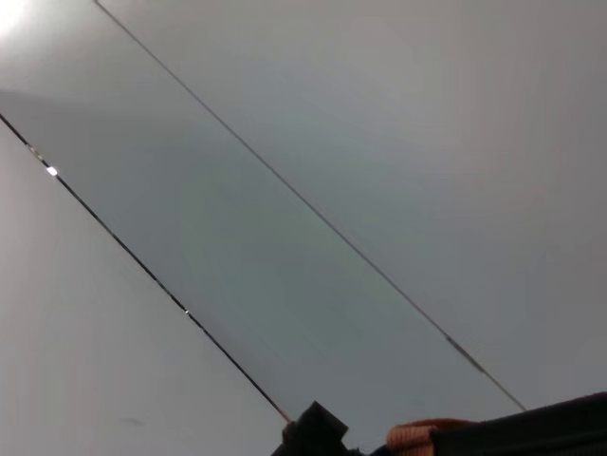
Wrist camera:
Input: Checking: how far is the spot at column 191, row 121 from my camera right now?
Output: Approx. 690 mm.
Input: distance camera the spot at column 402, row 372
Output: Approx. 665 mm.
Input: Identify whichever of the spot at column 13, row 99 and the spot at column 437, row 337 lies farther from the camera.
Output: The spot at column 13, row 99.
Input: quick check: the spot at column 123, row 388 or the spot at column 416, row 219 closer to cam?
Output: The spot at column 416, row 219.
